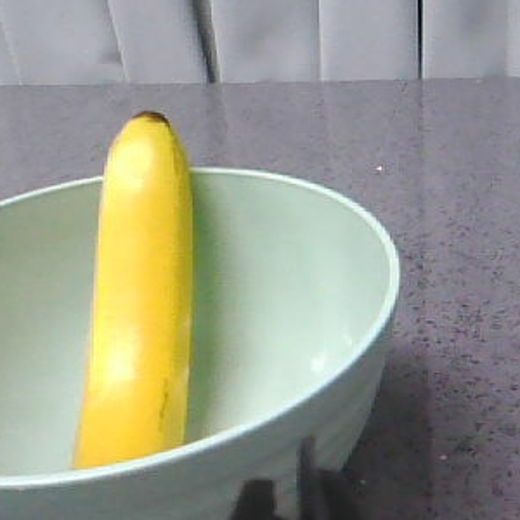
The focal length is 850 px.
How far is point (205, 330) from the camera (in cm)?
38.9
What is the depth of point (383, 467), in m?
0.344
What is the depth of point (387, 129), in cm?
66.9
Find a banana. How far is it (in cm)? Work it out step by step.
Pixel: (137, 370)
Endpoints: (93, 287), (192, 297)
Apparent span = √((192 − 93)² + (297 − 287)²) = 100 px
Real span ≈ 3.8 cm
Depth = focal length × real span ÷ apparent span = 850 × 3.8 ÷ 100 = 32.3 cm
